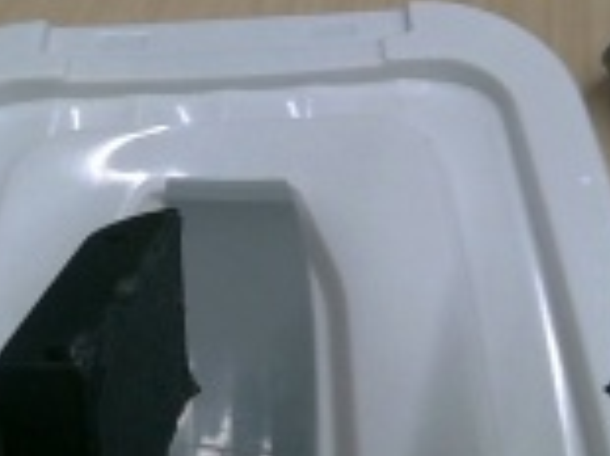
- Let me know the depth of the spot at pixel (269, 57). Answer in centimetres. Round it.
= 21
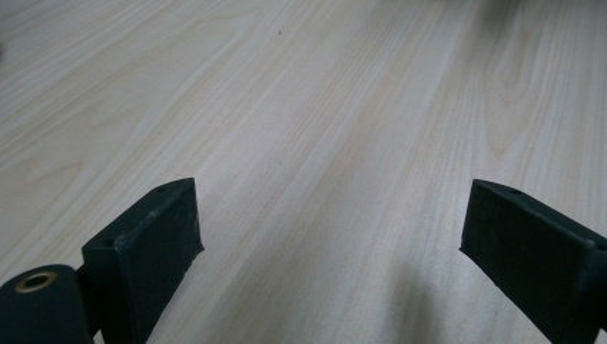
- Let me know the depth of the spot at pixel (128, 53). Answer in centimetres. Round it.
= 18
